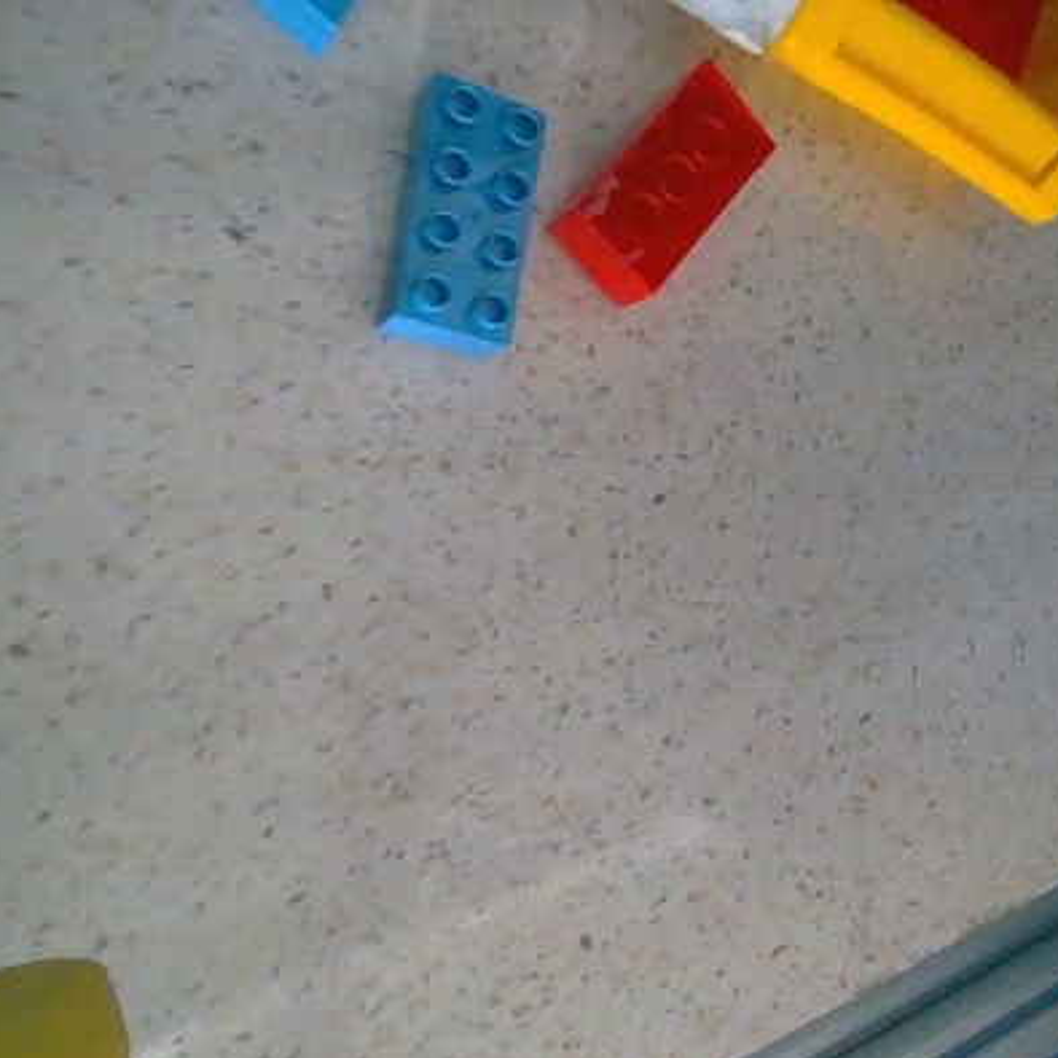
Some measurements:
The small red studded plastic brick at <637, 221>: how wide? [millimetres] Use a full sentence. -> The real-world width of the small red studded plastic brick at <637, 221> is close to 32 mm.
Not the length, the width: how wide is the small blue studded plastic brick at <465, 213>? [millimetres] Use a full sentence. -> Measured across, the small blue studded plastic brick at <465, 213> comes to 32 mm.
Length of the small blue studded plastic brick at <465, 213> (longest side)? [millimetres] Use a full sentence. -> The longest measurement of the small blue studded plastic brick at <465, 213> is around 65 mm.
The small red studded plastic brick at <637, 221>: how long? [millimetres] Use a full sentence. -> Taking its longest dimension, the small red studded plastic brick at <637, 221> measures about 68 mm.
